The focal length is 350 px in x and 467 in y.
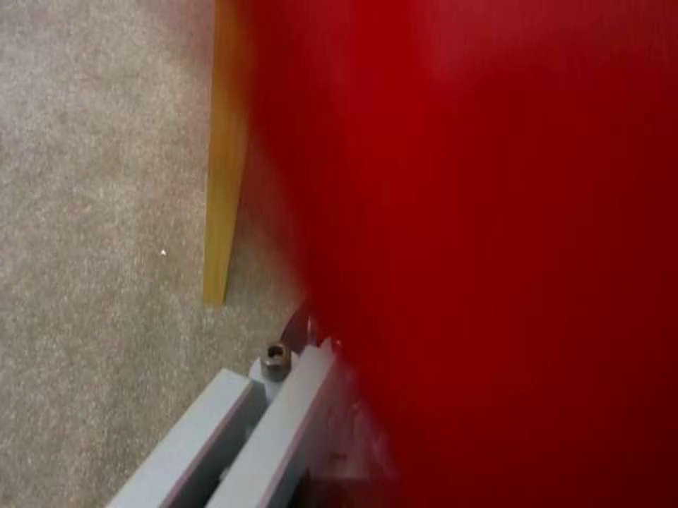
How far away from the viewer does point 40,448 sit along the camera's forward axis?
31.0 centimetres

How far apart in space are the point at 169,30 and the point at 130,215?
341 millimetres

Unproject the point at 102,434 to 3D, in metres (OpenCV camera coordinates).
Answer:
(-0.226, 0.130, 0.327)

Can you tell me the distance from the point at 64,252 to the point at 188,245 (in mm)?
133

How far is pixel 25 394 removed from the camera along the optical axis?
1.064 ft

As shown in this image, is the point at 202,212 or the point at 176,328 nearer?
the point at 176,328

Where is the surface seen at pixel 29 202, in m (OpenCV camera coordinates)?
(-0.371, -0.048, 0.409)

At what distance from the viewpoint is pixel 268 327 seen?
1.402 ft

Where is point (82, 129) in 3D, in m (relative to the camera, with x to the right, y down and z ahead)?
(-0.358, -0.132, 0.478)

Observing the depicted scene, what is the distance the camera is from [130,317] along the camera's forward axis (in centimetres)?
38.5

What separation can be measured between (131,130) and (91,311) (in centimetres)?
22.7

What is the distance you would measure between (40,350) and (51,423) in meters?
0.061

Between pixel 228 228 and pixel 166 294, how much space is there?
114mm

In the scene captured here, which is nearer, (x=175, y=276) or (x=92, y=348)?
(x=92, y=348)

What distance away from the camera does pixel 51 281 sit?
377 mm

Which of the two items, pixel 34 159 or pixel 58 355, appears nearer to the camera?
pixel 58 355

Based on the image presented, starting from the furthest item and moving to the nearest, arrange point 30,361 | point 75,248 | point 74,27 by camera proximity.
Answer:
point 74,27 → point 75,248 → point 30,361

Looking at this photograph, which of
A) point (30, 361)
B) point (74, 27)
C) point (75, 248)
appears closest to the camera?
point (30, 361)

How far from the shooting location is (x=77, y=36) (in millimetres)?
557

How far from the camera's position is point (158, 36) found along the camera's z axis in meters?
0.621

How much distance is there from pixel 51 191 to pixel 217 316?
241 millimetres

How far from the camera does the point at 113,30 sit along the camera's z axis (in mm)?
589

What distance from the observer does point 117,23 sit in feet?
1.974
